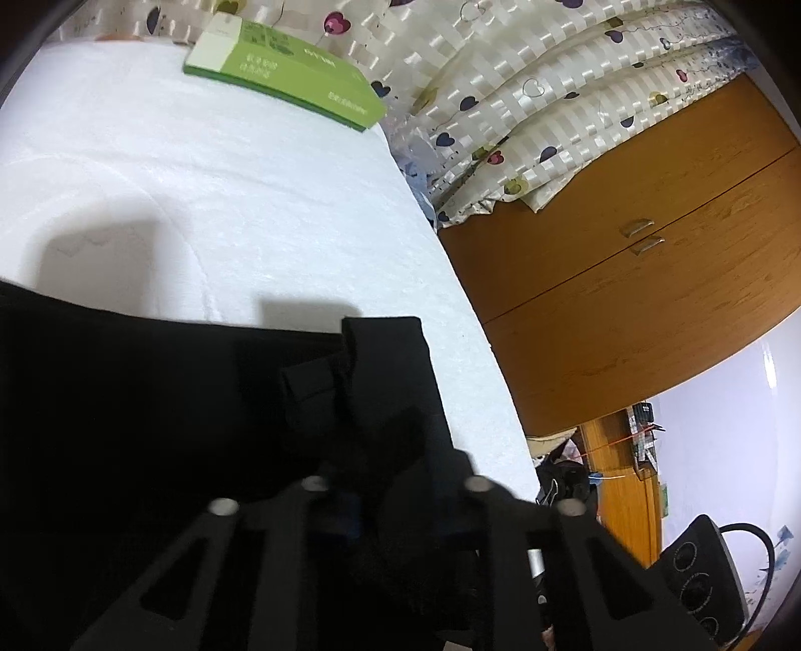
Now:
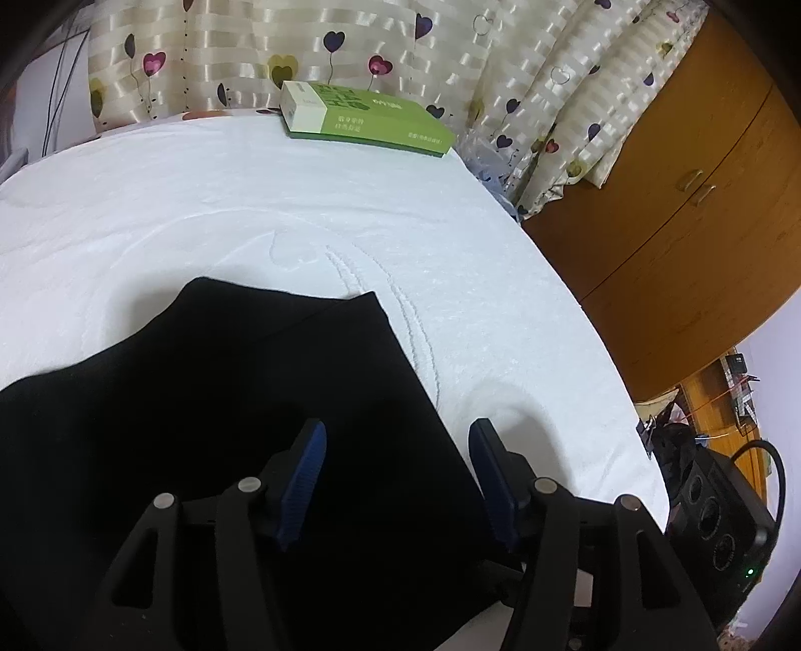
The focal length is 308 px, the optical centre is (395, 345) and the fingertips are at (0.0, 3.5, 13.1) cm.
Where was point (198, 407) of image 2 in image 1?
out of view
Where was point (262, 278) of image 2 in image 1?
[28, 266]
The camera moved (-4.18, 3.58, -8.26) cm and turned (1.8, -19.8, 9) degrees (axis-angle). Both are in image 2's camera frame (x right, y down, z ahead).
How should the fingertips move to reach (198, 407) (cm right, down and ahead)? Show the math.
In image 1: out of view, so can't triangulate
Estimated depth ≈ 12.3 cm
Right of the camera ≈ -9.4 cm
Down from the camera ≈ 3.0 cm
From the fingertips = (right, down, depth) − fingertips = (-9.4, 3.0, 12.3) − (0.0, 3.5, 13.1) = (-9.4, -0.5, -0.8) cm
Between the fingers? no
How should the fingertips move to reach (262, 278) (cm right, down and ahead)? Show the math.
In image 1: (28, 266)
Lens distortion: large, but it mostly cancels out here
Corrected for the turn = (28, 266) rotated by (-1.8, 19.8, -9) degrees = (212, 331)
Shift in y = 331 − 278 = 53 px
Pixels from centre = 331 − 345 = -14 px
Depth = (focal length × move down − pixels from centre × move ahead) ÷ shift = (308 × 3.58 − (-14) × (-8.26)) ÷ 53 = (1102.64 − 115.64) ÷ 53 = 987 ÷ 53 = 18.6 cm
Right of the camera ≈ -8.7 cm
Down from the camera ≈ -4.4 cm
From the fingertips = (right, down, depth) − fingertips = (-8.7, -4.4, 18.6) − (0.0, 3.5, 13.1) = (-8.7, -7.9, 5.5) cm
Between the fingers? no
